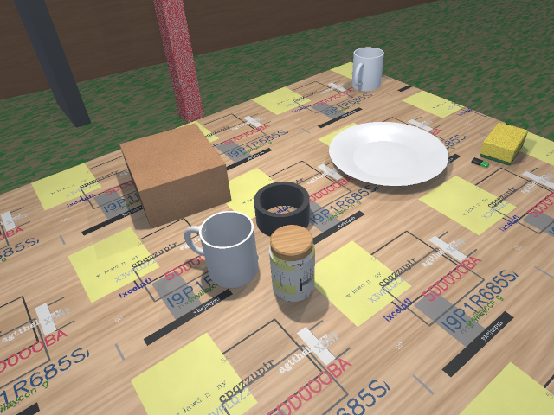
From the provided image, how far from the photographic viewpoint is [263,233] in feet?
2.35

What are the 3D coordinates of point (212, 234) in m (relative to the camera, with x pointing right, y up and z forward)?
(-0.098, -0.042, 0.645)

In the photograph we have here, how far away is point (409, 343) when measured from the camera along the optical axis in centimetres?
54.5

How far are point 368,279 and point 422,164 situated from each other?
12.47 inches

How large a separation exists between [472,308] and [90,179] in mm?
736

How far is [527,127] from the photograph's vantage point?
231.3 cm

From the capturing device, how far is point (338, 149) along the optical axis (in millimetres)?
870

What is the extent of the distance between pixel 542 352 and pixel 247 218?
420 millimetres

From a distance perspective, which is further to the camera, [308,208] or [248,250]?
[308,208]

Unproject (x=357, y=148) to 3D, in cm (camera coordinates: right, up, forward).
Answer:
(17.1, 12.5, 89.1)

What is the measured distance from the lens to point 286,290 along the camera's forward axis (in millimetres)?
583

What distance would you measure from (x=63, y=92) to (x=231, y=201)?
6.962ft

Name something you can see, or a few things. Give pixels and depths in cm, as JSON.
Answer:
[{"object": "mug", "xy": [367, 68], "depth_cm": 106.2}, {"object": "box", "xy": [176, 174], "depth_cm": 71.5}, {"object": "plate", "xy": [389, 153], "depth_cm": 87.0}]

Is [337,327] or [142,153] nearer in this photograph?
[337,327]

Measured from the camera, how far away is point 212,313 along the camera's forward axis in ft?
1.96

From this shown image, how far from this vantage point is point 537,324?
1.823 ft

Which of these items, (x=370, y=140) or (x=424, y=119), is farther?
(x=424, y=119)

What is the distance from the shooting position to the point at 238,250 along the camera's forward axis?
58.5 cm
